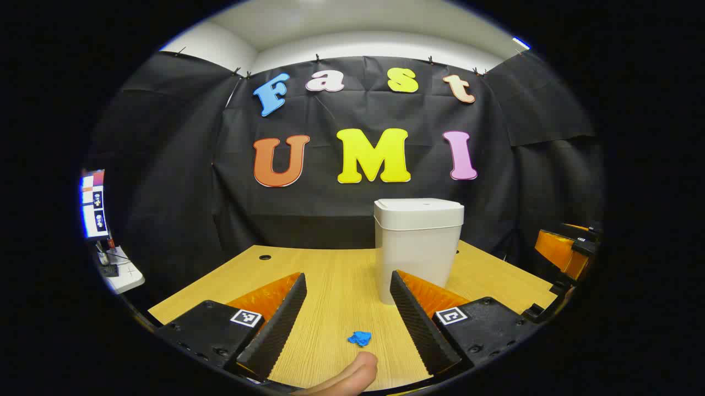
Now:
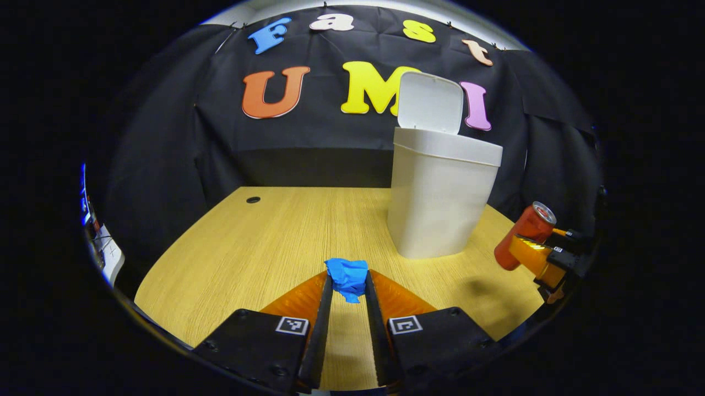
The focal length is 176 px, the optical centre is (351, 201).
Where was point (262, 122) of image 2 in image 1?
[272, 191]
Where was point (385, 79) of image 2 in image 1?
[374, 145]
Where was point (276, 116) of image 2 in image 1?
[283, 186]
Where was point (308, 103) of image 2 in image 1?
[310, 173]
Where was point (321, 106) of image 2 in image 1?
[321, 177]
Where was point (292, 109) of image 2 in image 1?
[297, 180]
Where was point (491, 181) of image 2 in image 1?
[457, 238]
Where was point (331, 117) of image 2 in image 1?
[330, 188]
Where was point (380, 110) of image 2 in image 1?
[371, 178]
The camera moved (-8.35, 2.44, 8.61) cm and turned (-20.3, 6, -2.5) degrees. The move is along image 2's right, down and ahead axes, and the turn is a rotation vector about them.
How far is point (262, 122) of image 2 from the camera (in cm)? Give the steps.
In image 1: (272, 191)
Lens distortion: too large to triangulate
Depth: about 53.7 cm
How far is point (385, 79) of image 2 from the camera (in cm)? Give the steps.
In image 1: (374, 145)
Lens distortion: too large to triangulate
Depth: about 52.8 cm
